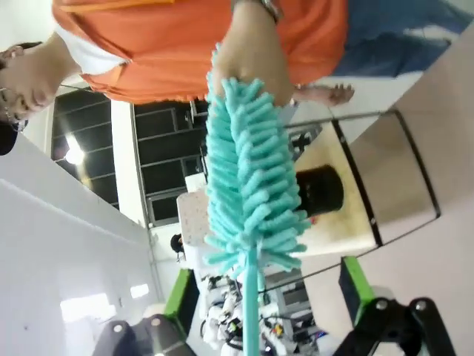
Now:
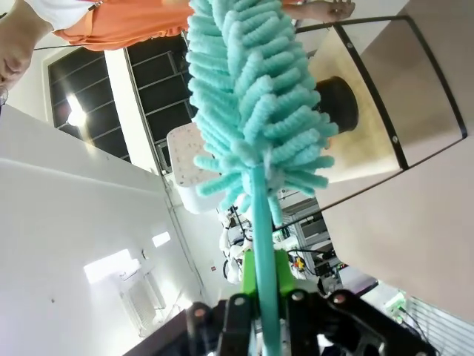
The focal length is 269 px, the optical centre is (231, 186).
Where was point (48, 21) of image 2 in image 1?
[79, 64]
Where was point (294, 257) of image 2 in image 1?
[273, 324]
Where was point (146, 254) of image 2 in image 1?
[123, 303]
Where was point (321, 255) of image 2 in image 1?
[300, 323]
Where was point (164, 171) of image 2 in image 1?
[150, 224]
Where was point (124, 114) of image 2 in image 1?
[121, 162]
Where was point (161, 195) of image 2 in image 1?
[145, 248]
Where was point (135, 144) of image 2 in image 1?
[126, 194]
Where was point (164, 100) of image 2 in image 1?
[160, 155]
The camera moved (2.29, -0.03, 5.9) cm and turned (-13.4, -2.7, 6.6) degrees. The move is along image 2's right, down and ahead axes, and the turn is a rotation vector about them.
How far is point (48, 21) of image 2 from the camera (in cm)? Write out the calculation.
In image 1: (79, 64)
Lens distortion: too large to triangulate
Depth: about 39.5 cm
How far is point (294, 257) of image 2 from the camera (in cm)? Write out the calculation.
In image 1: (273, 324)
Lens distortion: too large to triangulate
Depth: about 238.5 cm
